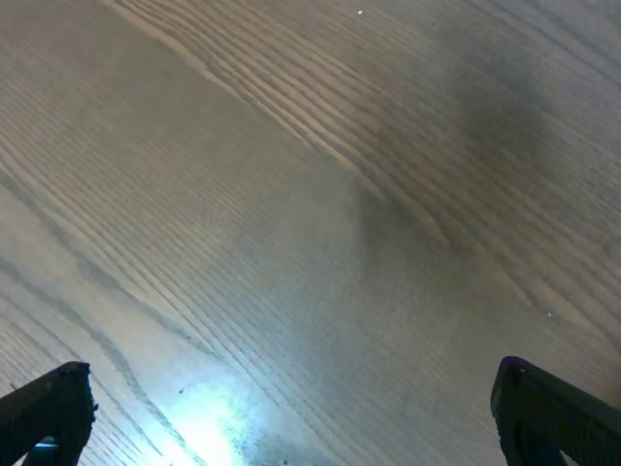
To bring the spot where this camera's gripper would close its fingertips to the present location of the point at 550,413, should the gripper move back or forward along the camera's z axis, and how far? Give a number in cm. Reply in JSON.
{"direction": "back", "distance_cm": 1.7}

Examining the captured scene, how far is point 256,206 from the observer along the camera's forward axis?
354 millimetres

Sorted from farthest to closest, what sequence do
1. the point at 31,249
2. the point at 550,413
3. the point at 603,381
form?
the point at 31,249 > the point at 603,381 > the point at 550,413

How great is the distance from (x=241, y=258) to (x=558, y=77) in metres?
0.307

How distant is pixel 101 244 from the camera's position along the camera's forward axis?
1.156 ft

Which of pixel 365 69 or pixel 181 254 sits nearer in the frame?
pixel 181 254

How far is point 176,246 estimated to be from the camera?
350mm

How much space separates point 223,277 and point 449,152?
21.5 cm

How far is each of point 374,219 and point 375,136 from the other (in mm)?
72

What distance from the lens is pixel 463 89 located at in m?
0.367

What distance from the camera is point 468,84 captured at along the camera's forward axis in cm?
36.8

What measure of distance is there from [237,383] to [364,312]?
0.114 metres

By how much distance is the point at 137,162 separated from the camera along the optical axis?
1.198 feet

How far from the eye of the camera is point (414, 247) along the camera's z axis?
13.48 inches

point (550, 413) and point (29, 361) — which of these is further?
point (29, 361)

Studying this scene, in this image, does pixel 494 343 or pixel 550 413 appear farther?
pixel 494 343

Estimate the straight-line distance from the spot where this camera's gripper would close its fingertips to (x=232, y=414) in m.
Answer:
0.258

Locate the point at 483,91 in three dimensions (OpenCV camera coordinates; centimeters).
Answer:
(14.6, -12.0, 36.6)

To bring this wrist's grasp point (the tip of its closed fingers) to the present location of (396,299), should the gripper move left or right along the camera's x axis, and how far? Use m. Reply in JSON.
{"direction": "right", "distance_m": 0.074}

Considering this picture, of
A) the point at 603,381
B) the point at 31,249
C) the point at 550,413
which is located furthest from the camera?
the point at 31,249

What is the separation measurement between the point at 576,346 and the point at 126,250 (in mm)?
365

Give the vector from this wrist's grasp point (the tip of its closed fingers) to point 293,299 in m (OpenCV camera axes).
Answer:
(-0.007, 0.020, 0.243)

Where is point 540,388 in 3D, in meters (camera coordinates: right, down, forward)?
(0.043, 0.029, 0.080)

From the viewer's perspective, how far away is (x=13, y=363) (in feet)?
1.101

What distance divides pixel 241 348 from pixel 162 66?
0.872 ft

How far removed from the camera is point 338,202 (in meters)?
0.352

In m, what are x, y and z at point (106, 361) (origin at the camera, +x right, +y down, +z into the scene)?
(-0.168, 0.106, 0.334)
